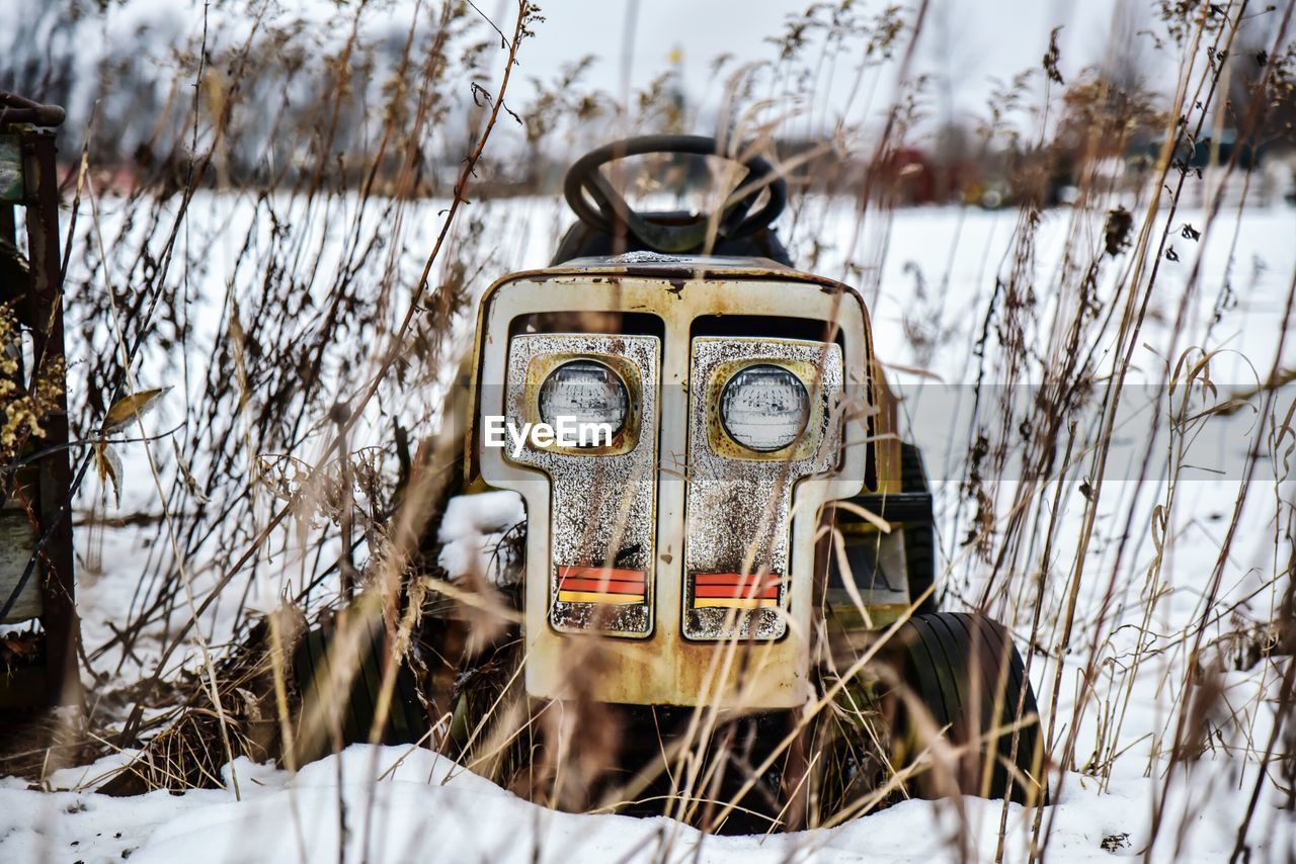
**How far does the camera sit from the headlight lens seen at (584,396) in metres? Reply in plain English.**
The estimated depth of the headlight lens seen at (584,396) from the camera is 1.84 metres.

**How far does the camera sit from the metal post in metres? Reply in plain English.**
The estimated depth of the metal post from the camera is 2.11 metres.

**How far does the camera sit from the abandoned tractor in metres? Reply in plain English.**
The estimated depth of the abandoned tractor from the camera is 1.88 metres.

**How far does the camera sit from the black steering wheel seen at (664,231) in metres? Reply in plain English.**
The estimated depth of the black steering wheel seen at (664,231) from the camera is 2.40 metres.

